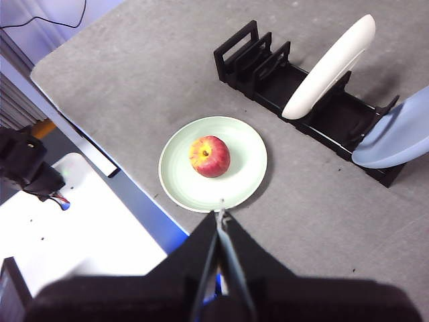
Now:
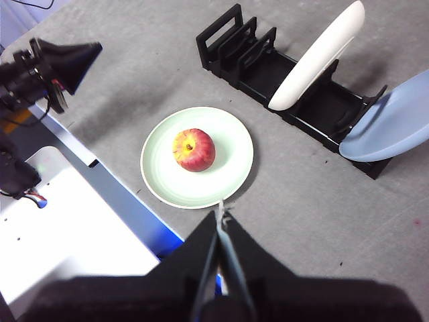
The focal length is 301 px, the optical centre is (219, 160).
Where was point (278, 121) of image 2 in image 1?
[292, 131]
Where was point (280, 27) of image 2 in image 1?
[294, 41]
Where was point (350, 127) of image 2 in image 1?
[363, 136]
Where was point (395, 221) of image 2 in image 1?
[409, 228]
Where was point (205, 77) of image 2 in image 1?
[221, 89]
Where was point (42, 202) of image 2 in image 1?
[65, 204]
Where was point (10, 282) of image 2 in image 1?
[32, 279]
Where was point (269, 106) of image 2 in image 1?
[282, 115]
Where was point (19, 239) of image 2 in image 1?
[42, 239]
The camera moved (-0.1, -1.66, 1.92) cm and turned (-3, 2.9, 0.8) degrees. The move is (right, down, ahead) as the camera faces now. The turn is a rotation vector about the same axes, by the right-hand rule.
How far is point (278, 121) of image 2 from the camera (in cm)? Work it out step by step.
Match in image 1: (292, 131)
Lens distortion: small
Without the rotation = (292, 131) rotated by (3, -2.9, -0.8) degrees = (276, 114)
Parallax in y = 114 - 121 = -7 px, too small to triangulate
Depth: about 55.8 cm
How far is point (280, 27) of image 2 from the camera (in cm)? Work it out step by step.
Match in image 1: (294, 41)
Lens distortion: small
Without the rotation = (294, 41) rotated by (3, -2.9, -0.8) degrees = (278, 23)
Parallax in y = 23 - 27 = -4 px, too small to triangulate
Depth: about 65.9 cm
